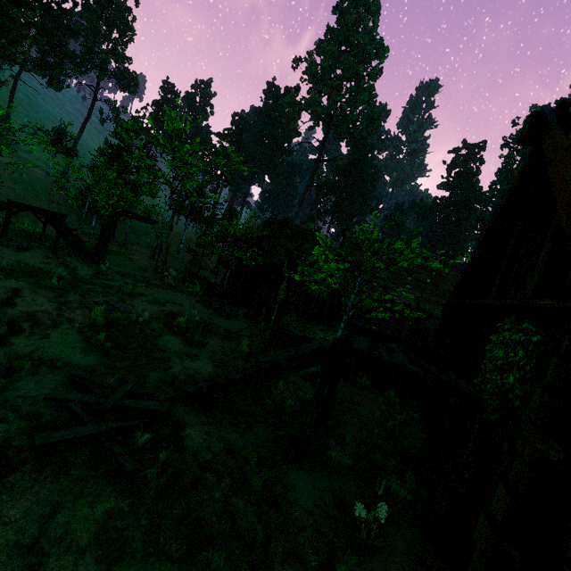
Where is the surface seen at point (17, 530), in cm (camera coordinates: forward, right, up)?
(290, -272, -249)

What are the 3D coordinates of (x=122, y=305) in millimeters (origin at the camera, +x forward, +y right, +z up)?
(10234, -5837, -720)

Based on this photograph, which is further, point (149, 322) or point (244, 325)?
point (244, 325)

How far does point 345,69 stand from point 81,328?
61288 millimetres

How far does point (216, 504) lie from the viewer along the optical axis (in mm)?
3660

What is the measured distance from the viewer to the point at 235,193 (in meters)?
64.4

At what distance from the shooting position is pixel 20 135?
51031 mm

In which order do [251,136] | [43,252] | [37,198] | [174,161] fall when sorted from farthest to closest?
[251,136] > [37,198] > [174,161] > [43,252]

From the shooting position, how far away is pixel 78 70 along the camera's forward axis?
128 ft

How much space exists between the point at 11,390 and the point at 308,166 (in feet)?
239

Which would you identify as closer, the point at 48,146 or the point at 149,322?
the point at 149,322

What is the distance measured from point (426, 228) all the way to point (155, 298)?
66.0 meters

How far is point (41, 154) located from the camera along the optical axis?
1954 inches

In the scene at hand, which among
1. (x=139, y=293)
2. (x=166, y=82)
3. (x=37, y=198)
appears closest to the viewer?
(x=139, y=293)

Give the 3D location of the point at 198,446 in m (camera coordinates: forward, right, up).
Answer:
(4.52, -1.38, -2.55)

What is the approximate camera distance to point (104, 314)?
805 centimetres

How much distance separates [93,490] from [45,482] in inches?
21.5

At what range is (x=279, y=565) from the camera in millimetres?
3266

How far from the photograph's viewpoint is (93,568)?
2820 millimetres

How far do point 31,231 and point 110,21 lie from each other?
42.5 meters

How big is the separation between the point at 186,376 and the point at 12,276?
24.6 ft

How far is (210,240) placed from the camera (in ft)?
54.5
